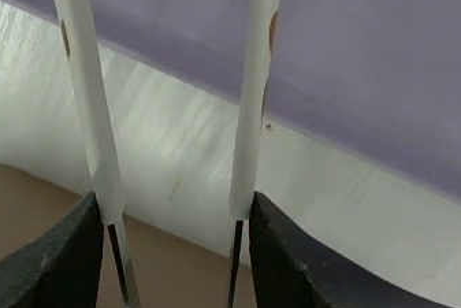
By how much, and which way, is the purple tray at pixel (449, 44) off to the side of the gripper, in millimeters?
93 right
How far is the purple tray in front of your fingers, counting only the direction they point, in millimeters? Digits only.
56
